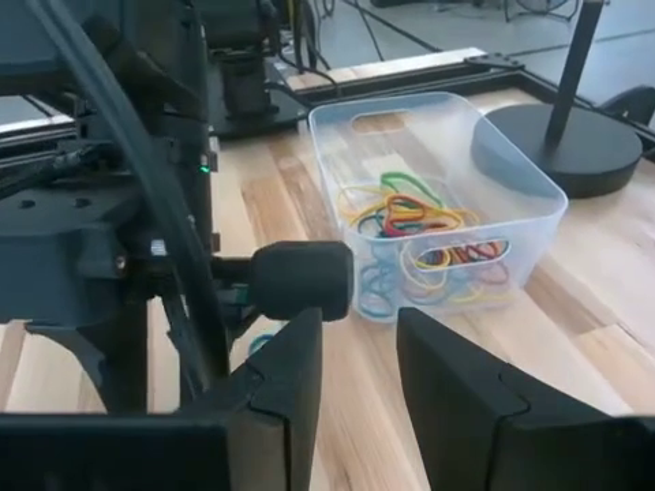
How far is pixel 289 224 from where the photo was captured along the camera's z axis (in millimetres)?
398

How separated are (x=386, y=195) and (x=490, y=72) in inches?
12.37

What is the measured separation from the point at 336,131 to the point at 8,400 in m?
0.410

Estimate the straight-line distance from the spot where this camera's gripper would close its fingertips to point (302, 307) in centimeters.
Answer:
6.6

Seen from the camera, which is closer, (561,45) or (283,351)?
(283,351)

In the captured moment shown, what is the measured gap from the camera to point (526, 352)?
0.284 meters

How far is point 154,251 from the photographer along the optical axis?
15.6 cm

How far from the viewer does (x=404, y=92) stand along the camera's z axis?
0.578m

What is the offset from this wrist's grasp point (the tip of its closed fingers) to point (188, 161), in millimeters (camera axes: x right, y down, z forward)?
(-69, -56, 83)

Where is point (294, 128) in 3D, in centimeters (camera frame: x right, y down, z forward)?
(-4.1, -14.1, 53.7)

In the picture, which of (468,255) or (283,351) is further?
(468,255)

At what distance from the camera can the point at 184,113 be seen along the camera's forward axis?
0.629 feet

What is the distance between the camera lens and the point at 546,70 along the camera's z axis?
9.179ft

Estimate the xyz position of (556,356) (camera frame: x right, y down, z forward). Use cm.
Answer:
(14.4, 7.0, 28.0)

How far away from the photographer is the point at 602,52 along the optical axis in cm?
301.6

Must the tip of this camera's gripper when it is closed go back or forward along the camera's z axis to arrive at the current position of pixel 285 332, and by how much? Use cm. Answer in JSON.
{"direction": "back", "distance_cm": 2.0}

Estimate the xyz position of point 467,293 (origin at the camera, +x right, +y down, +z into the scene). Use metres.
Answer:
(0.094, 0.033, 0.300)

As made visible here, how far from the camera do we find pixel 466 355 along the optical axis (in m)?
0.079

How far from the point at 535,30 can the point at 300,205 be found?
3.784 metres

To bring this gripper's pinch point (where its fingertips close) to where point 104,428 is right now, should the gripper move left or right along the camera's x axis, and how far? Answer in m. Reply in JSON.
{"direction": "left", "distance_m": 0.026}

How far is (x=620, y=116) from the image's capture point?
483mm

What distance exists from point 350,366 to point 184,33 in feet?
0.674

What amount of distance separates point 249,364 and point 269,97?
0.508 m

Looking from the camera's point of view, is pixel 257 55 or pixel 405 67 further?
pixel 405 67

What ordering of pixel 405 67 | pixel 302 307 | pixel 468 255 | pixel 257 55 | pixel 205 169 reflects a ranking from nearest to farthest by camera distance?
pixel 302 307, pixel 205 169, pixel 468 255, pixel 257 55, pixel 405 67

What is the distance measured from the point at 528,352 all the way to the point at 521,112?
30.7 centimetres

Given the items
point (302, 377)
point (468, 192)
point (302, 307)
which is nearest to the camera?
point (302, 377)
